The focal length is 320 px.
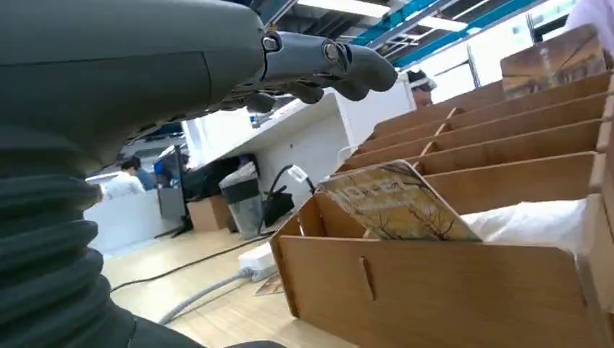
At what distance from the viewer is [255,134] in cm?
79.4

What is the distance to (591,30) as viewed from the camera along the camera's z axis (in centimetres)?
18.9

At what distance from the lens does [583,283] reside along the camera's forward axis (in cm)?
10.0
